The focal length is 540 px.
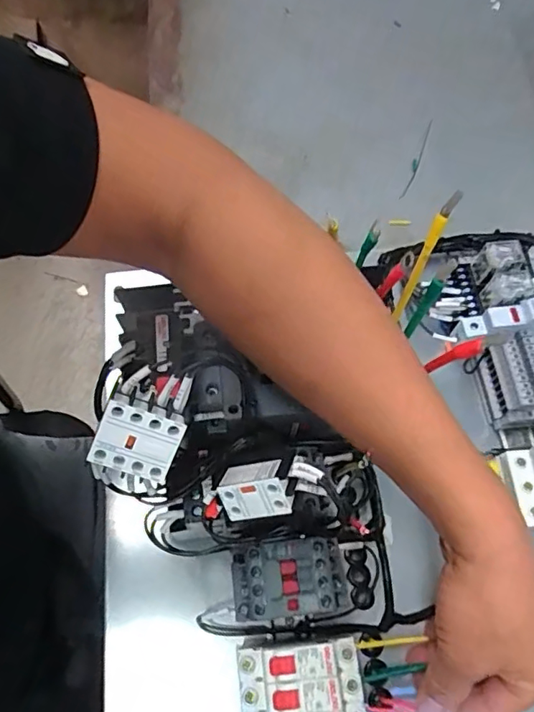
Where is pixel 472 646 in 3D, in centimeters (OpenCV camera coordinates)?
(11.3, 16.0, 29.8)

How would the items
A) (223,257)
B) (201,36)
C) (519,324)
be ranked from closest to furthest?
1. (223,257)
2. (519,324)
3. (201,36)

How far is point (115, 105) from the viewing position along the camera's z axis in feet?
0.850

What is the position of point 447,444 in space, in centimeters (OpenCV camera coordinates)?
(9.2, 4.6, 27.9)

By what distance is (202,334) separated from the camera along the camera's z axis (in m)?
0.369

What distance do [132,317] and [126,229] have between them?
0.623ft

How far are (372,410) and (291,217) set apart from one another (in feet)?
0.348

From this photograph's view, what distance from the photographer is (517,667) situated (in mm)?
303

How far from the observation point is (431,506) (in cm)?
29.6

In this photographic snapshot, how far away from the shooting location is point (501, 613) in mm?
286

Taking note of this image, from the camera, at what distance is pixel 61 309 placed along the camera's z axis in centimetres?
121.5

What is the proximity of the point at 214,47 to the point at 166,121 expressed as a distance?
0.517 metres

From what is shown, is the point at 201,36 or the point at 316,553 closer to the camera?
the point at 316,553

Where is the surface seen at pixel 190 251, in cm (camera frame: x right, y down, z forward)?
(-3.8, -5.1, 26.8)

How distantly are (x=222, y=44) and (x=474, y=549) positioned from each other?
675mm

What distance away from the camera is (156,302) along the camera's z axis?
440mm

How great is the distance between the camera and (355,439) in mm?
306

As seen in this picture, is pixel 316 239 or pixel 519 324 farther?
pixel 519 324

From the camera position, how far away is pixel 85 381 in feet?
3.748

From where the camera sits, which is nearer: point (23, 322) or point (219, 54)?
point (219, 54)

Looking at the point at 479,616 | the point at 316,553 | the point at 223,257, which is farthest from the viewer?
the point at 316,553

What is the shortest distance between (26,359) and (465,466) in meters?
1.078

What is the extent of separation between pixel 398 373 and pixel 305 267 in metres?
0.073
